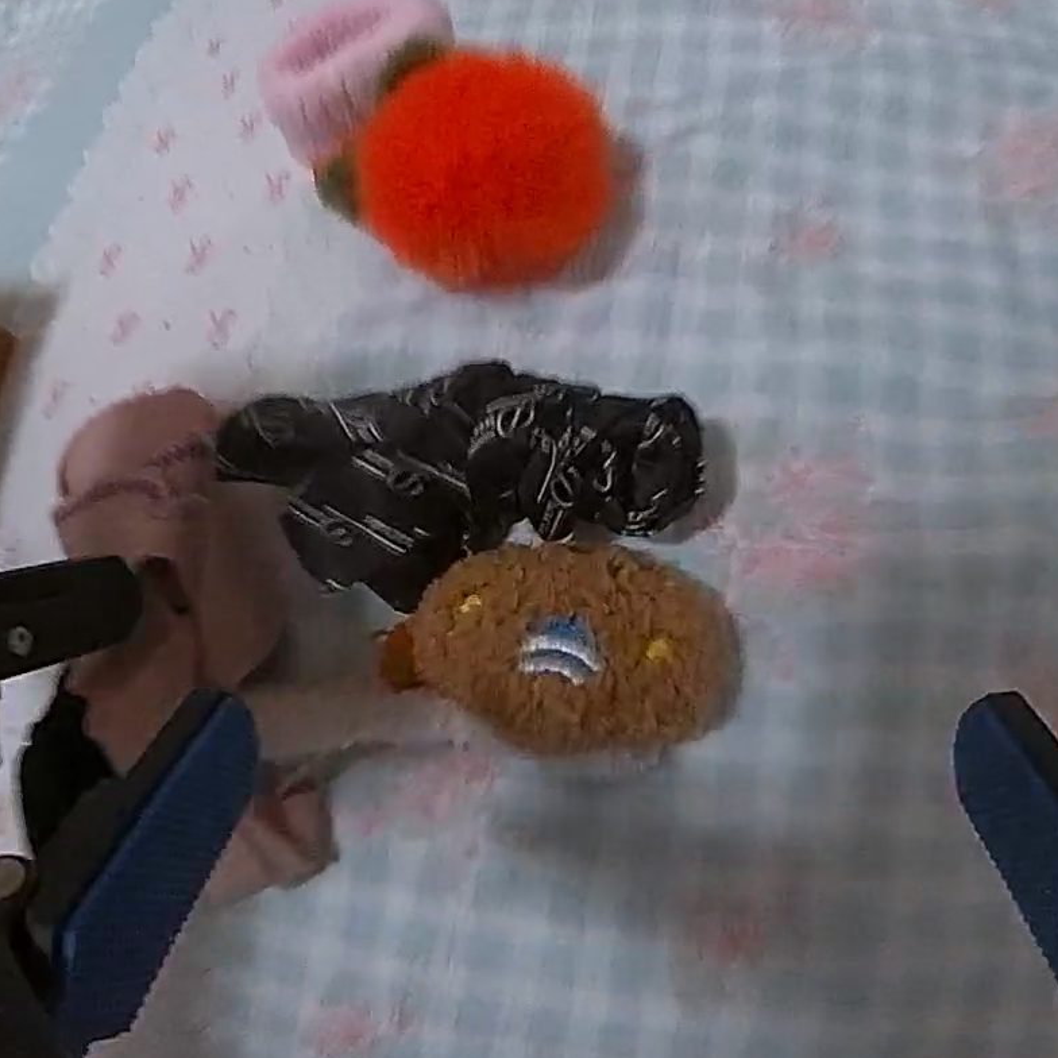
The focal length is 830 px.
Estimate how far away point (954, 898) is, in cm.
16.5
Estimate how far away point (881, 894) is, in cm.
16.9
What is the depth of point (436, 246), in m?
0.217
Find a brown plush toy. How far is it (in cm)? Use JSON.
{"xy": [566, 648], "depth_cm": 17.0}
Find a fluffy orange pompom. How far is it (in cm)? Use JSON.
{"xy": [482, 178], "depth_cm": 20.7}
